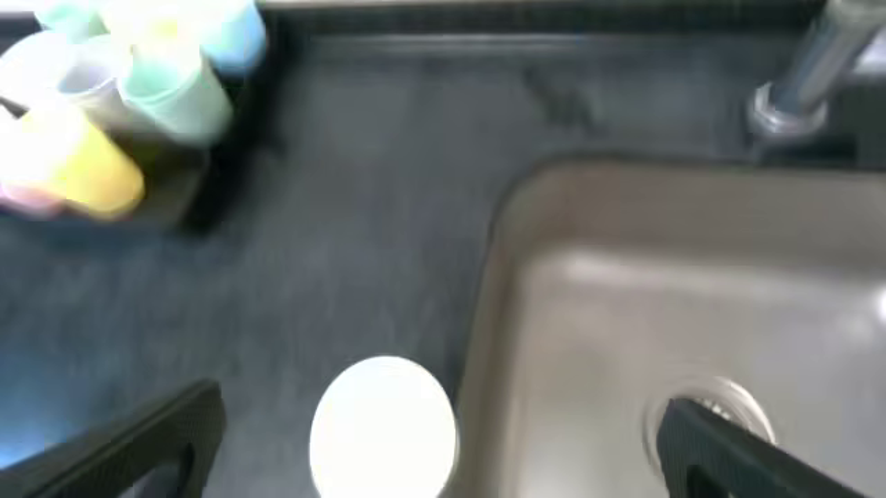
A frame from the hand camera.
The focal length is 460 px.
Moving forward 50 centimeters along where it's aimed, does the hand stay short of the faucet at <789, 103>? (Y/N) N.
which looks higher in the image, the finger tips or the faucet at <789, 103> The faucet at <789, 103>.
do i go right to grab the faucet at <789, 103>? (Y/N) Y.
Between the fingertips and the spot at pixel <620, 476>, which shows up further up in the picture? The fingertips.
